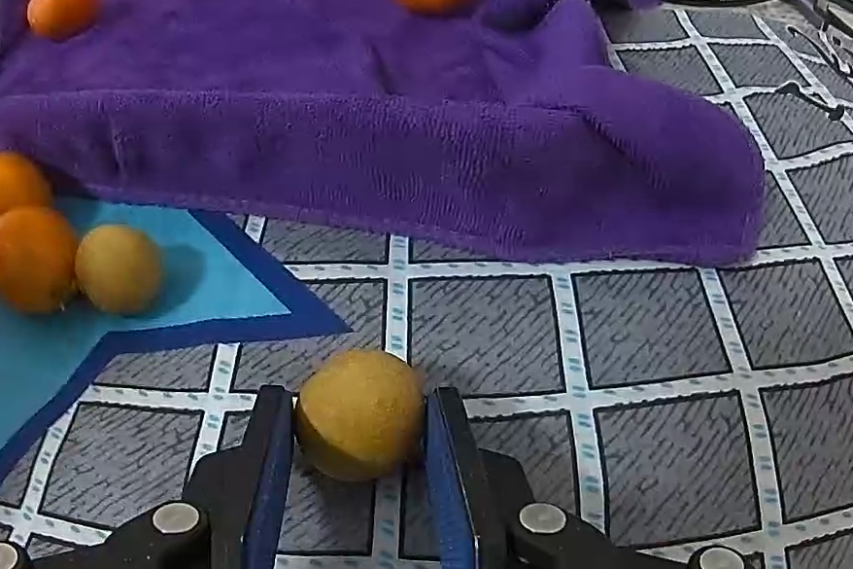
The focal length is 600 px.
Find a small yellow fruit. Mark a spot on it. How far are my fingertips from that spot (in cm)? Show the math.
Where the fingertips would meet: pixel (363, 418), depth ≈ 12.9 cm
Small yellow fruit: pixel (359, 408), depth ≈ 10.7 cm
Ahead = object depth - fingertip depth = 10.7 - 12.9 = -2.2 cm
Right of the fingertips ≈ -0.1 cm
Down from the fingertips ≈ -0.8 cm
Straight-line distance = √(ahead² + right² + down²) = √((-2.2)² + (-0.1)² + (-0.8)²) = 2.3 cm
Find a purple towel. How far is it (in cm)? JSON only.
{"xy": [247, 71], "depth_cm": 22.7}
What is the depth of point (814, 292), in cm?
13.0
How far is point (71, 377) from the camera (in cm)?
14.7
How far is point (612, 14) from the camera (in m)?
0.237
